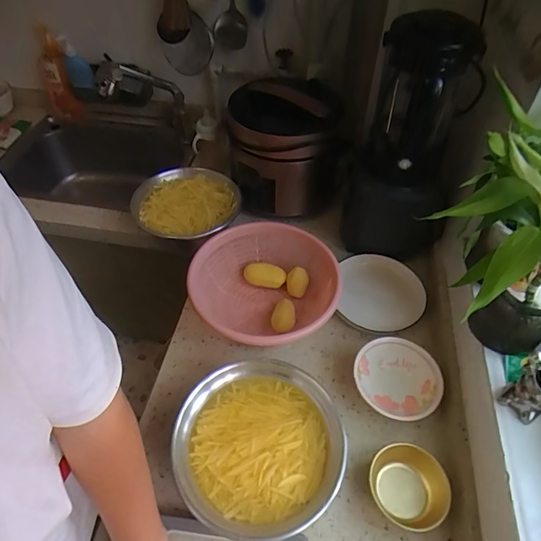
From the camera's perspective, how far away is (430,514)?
592 mm

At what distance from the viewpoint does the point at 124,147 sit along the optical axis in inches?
50.75

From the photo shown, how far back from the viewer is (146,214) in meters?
0.903

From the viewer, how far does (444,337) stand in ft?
2.513

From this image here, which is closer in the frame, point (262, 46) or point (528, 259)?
point (528, 259)

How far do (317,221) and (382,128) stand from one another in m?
0.255

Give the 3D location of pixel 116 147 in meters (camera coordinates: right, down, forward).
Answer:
(-0.499, -0.398, 1.287)

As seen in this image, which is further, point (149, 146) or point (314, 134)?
point (149, 146)

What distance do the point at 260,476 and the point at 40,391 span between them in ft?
1.213

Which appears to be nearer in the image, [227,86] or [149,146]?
[227,86]

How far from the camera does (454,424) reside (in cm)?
64.6

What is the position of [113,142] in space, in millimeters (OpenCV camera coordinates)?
(-509, -415, 1287)

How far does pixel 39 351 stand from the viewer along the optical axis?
0.316 metres

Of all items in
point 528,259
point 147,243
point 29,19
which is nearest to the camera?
point 528,259

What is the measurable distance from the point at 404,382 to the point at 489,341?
6.72 inches

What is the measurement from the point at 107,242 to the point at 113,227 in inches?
2.05

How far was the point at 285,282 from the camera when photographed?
0.861 meters

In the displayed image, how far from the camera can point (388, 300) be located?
85.2cm

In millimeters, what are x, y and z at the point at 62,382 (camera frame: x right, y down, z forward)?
(-179, 96, 342)

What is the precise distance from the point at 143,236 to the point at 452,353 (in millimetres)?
727

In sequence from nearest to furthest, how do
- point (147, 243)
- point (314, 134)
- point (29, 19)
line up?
point (314, 134) → point (147, 243) → point (29, 19)

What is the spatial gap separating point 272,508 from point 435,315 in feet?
1.592

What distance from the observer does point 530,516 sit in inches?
19.04
